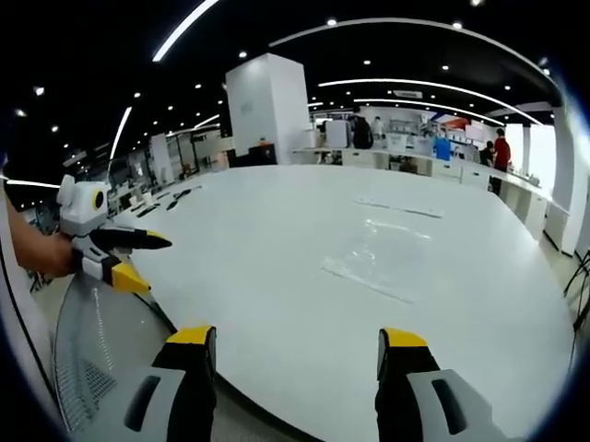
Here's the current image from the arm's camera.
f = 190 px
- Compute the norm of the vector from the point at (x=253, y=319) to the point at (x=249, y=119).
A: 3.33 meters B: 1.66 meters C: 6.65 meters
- A
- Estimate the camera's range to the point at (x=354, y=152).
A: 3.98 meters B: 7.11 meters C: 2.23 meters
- C
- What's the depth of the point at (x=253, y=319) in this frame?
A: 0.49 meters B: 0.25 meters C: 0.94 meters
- B
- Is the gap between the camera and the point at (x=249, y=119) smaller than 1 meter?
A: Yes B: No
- B
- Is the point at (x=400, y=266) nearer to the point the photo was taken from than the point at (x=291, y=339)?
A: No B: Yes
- A
